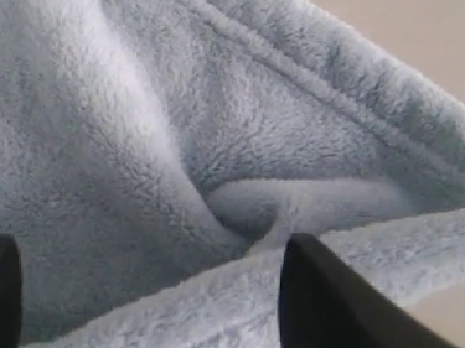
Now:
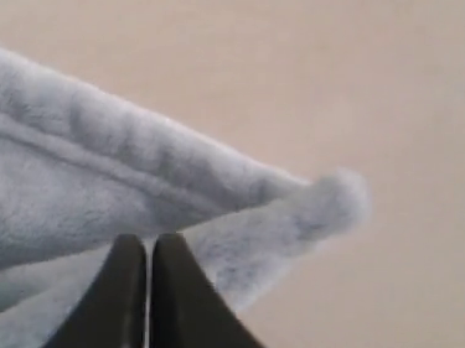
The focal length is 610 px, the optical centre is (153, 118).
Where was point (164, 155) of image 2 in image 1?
[411, 108]
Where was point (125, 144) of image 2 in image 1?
[375, 90]
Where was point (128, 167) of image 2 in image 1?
[371, 112]
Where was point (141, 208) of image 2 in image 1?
[374, 155]
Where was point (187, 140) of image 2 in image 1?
[439, 98]
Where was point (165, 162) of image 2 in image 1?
[411, 116]
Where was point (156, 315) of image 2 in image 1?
on the gripper
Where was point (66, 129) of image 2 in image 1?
[321, 64]
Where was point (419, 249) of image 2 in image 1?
out of view
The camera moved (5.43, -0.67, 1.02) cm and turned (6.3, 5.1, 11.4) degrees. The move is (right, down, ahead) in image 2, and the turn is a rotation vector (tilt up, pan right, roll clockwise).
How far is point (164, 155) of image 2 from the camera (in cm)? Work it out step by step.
Same point in image 1: (411, 108)
Lens distortion: small
Without the rotation = (411, 108) rotated by (-6.3, -5.1, -11.4) degrees = (349, 130)
Shift in x = 349 - 164 = 185 px
Pixels from centre = 349 - 153 = 196 px
Depth = (focal length * move right - pixels from centre * move ahead) / shift = (610 * 5.43 - 196 * 1.02) / 185 = (3312.3 - 199.92) / 185 = 3112.38 / 185 = 16.8 cm
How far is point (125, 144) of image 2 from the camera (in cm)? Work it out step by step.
Same point in image 1: (375, 90)
Lens distortion: small
Without the rotation = (375, 90) rotated by (-6.3, -5.1, -11.4) degrees = (312, 120)
Shift in x = 312 - 125 = 187 px
Pixels from centre = 312 - 153 = 159 px
Depth = (focal length * move right - pixels from centre * move ahead) / shift = (610 * 5.43 - 159 * 1.02) / 187 = (3312.3 - 162.18) / 187 = 3150.12 / 187 = 16.8 cm
